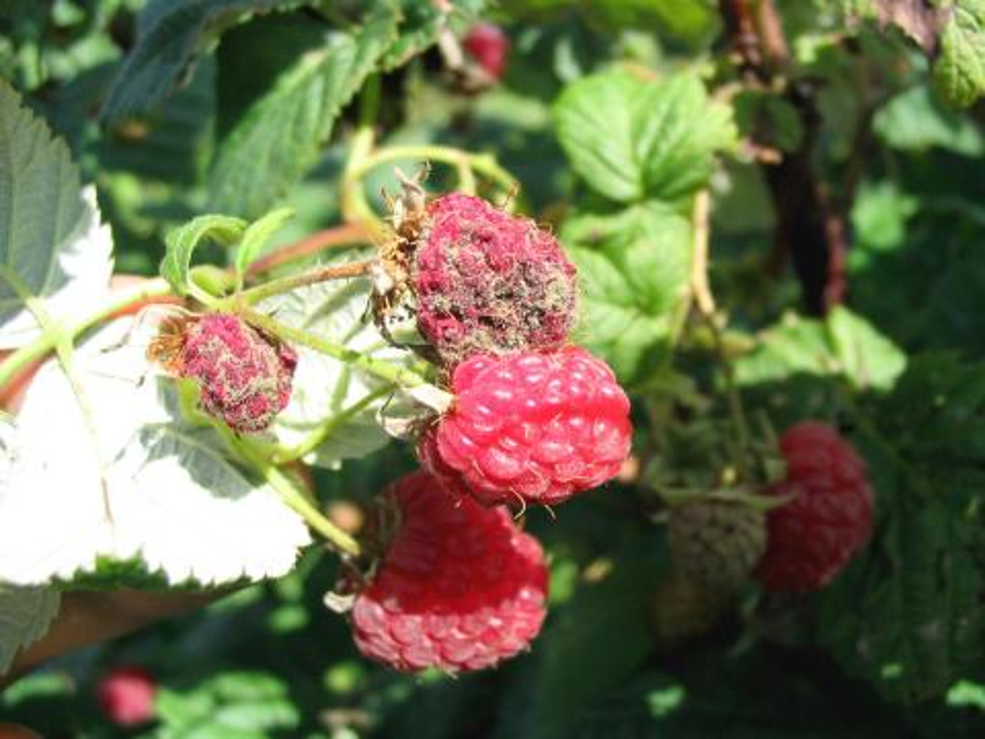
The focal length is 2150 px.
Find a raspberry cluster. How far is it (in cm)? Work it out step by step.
Location: (483, 440)
Edge pixels: (450, 670), (520, 218)
Size in pixels = √((520 − 450)² + (670 − 218)²) = 457 px
Physical size ≈ 4.7 cm
Depth = focal length × physical size / size in pixels = 2150 × 4.7 / 457 = 22.1 cm
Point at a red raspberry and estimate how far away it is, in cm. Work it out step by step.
Location: (532, 428)
Edge pixels: (419, 448), (628, 409)
Size in pixels = √((628 − 419)² + (448 − 409)²) = 213 px
Physical size ≈ 2.2 cm
Depth = focal length × physical size / size in pixels = 2150 × 2.2 / 213 = 22.2 cm
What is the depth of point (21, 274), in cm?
24.6
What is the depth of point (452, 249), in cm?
21.9
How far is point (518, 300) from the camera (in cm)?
21.9
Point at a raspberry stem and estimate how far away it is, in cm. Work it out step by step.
Location: (341, 354)
Edge pixels: (241, 313), (450, 397)
Size in pixels = √((450 − 241)² + (397 − 313)²) = 225 px
Physical size ≈ 2.4 cm
Depth = focal length × physical size / size in pixels = 2150 × 2.4 / 225 = 22.9 cm
